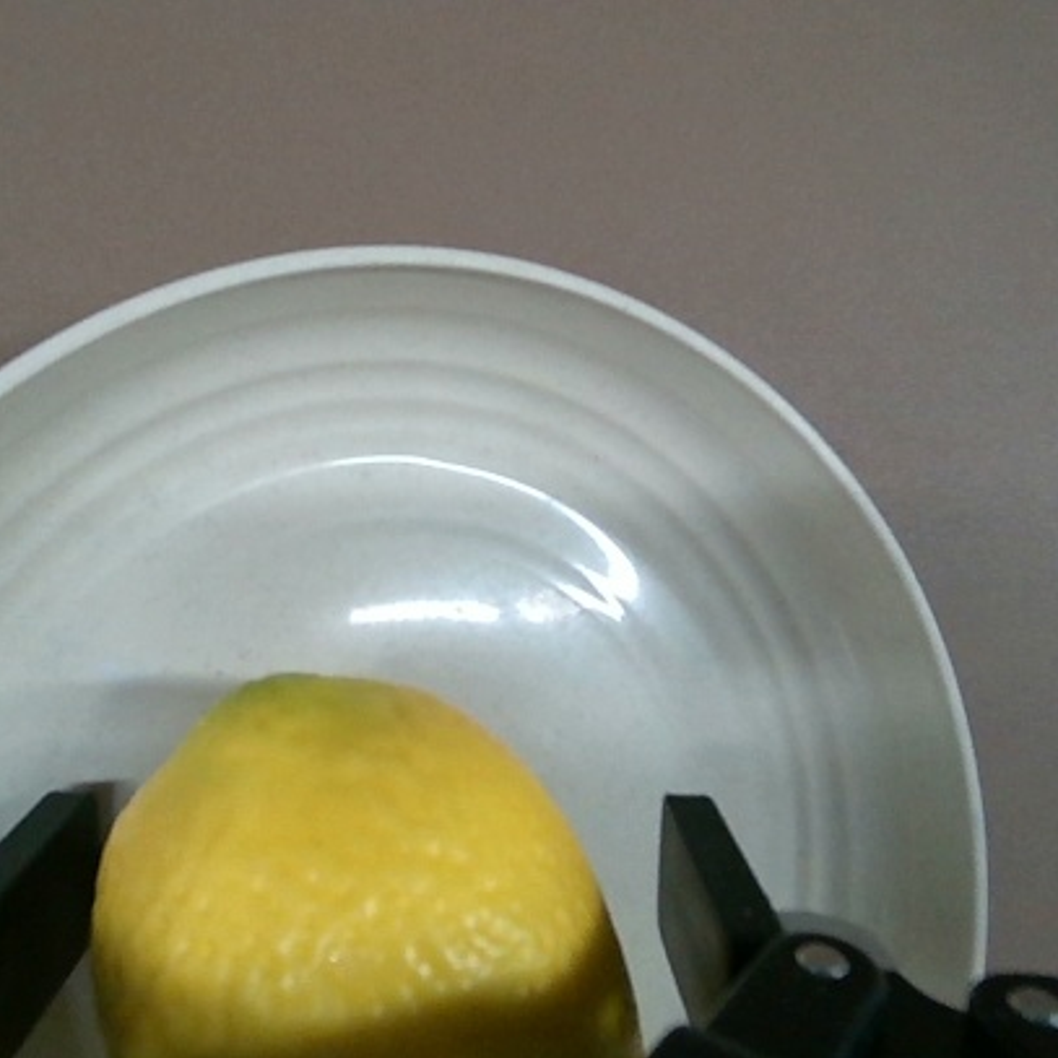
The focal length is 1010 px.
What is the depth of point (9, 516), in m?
0.139
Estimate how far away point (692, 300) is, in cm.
19.8
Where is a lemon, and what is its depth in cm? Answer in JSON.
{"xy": [360, 885], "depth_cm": 10.4}
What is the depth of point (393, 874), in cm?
10.5
